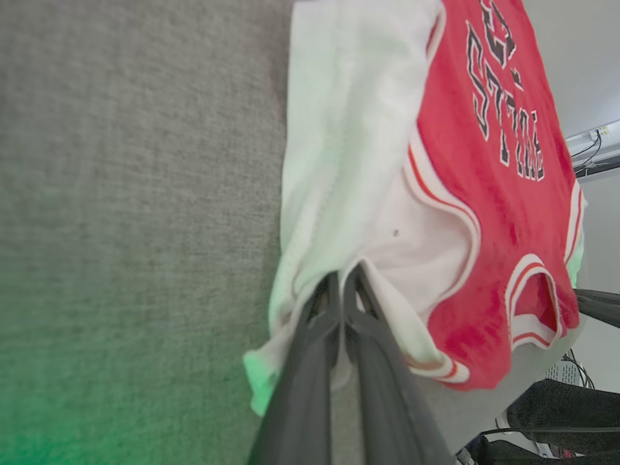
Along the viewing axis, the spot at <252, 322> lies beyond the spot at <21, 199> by 2.7 cm.
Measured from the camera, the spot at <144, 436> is 7.9 cm away.
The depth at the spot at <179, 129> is 8.2 cm.
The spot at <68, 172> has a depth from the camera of 7.0 cm.
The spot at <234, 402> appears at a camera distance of 9.1 cm.
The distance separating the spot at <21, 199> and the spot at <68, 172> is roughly 1.0 cm.
